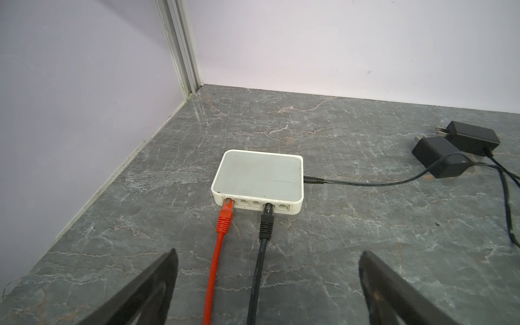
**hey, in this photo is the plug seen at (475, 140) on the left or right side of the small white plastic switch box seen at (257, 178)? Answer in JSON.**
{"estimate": "right"}

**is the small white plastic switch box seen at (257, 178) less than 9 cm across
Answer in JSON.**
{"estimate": true}

